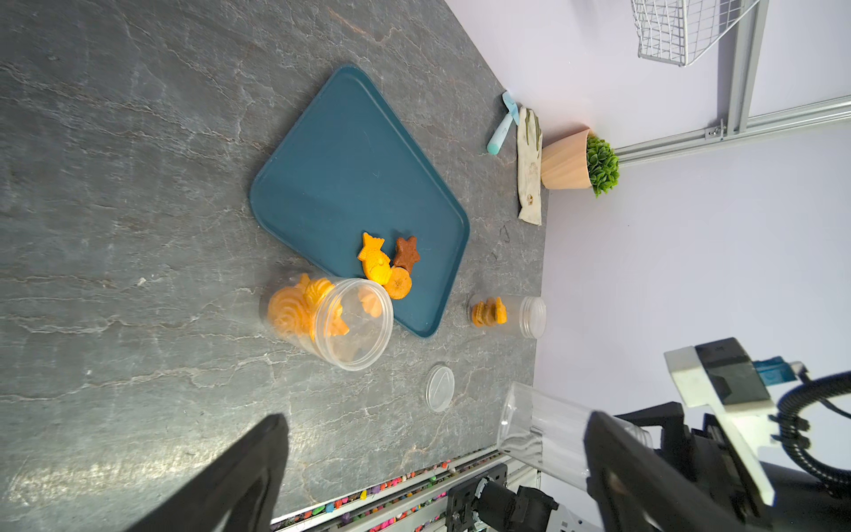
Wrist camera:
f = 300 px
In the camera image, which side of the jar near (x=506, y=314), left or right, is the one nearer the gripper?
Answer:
Left.
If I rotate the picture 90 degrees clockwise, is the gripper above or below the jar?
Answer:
Above.
